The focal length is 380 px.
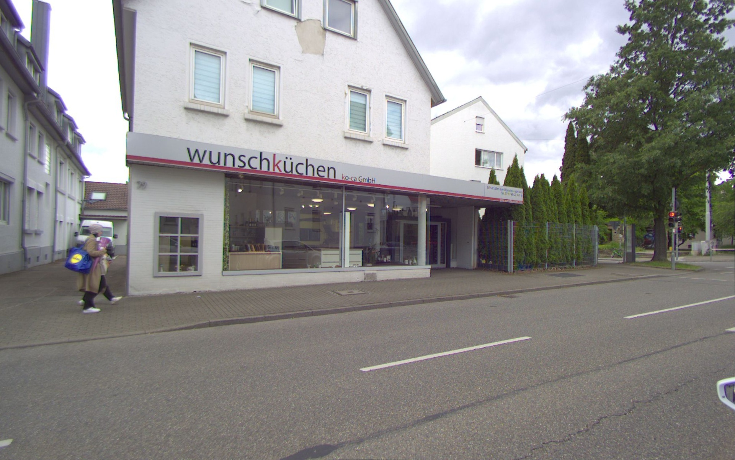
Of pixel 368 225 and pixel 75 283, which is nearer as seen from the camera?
pixel 75 283

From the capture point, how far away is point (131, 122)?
880 cm

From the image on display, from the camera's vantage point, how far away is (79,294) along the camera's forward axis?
7181 millimetres

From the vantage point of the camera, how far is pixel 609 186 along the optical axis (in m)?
23.5

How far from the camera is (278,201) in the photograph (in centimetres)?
1584

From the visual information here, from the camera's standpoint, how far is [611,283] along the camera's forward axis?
12.7 m

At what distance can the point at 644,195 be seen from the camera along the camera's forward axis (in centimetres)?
2394

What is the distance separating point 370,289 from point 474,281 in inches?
155

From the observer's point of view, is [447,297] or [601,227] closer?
[447,297]

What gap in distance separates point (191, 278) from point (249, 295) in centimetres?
176

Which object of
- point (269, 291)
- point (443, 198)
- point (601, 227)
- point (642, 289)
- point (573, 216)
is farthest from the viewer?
point (601, 227)

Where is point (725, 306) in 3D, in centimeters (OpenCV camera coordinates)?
(792, 157, 841)

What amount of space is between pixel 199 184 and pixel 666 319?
10.4 m

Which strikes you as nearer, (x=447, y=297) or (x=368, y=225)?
(x=447, y=297)

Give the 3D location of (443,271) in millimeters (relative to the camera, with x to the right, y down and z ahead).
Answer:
(2775, 1409, 14184)

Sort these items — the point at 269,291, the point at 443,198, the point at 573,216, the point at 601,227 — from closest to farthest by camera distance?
1. the point at 269,291
2. the point at 443,198
3. the point at 573,216
4. the point at 601,227

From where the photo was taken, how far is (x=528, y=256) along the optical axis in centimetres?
1654

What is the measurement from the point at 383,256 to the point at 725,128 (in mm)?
19959

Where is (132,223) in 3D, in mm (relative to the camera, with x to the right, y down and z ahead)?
(-5532, -214, 8759)

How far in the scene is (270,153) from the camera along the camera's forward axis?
9.96 meters

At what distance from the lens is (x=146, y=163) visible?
8.91 metres

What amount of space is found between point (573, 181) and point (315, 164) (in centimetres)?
1782

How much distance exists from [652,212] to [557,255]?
10480mm
